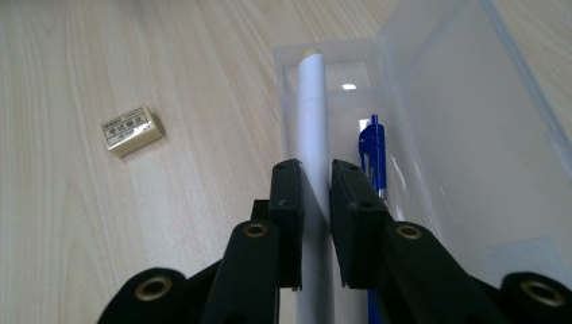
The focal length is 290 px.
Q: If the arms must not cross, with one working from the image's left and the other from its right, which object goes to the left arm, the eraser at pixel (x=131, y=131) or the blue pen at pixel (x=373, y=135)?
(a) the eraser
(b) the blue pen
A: (a) the eraser
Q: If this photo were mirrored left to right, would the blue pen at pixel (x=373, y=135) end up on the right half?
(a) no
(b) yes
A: (a) no
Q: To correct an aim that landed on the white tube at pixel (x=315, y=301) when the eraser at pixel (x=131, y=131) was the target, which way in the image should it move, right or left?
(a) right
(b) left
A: (b) left
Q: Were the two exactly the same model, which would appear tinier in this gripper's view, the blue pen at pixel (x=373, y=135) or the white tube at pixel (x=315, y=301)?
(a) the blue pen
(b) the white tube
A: (a) the blue pen
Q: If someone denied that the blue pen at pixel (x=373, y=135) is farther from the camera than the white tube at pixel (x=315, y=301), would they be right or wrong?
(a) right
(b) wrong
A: (b) wrong
